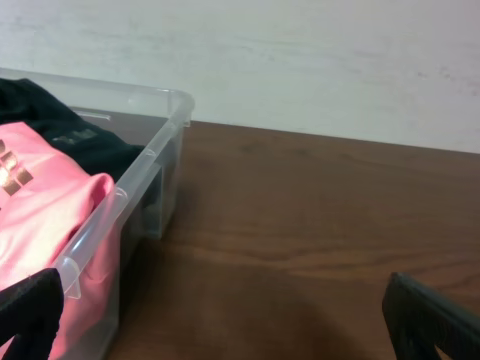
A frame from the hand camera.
- Operator check: the container @ column 142, row 113 left or right of TCP?
- Left.
- How far should the end effector advance along its axis to be level with the container @ column 142, row 113? Report lengths in cm. A rough figure will do. Say it as you would aloud.
- Twenty-eight centimetres.
